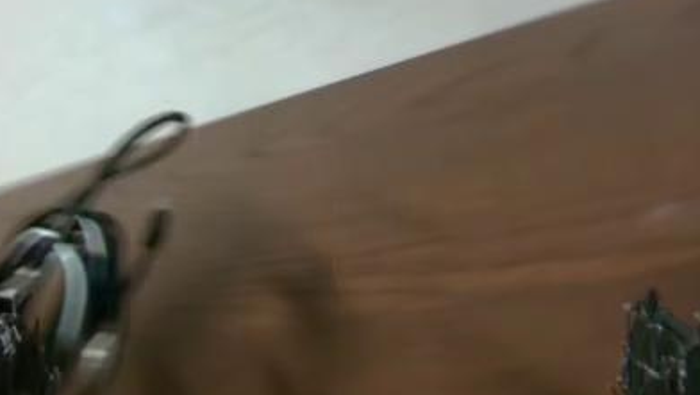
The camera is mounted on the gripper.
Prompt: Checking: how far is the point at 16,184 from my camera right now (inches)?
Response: ~33.7 in

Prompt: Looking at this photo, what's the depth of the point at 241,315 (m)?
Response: ~0.396 m

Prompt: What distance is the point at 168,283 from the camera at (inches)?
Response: ~18.4 in

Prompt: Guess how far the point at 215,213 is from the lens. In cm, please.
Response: ~52.2 cm

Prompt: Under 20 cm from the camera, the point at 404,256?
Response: no

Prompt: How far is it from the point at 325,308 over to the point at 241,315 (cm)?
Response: ~6.5 cm

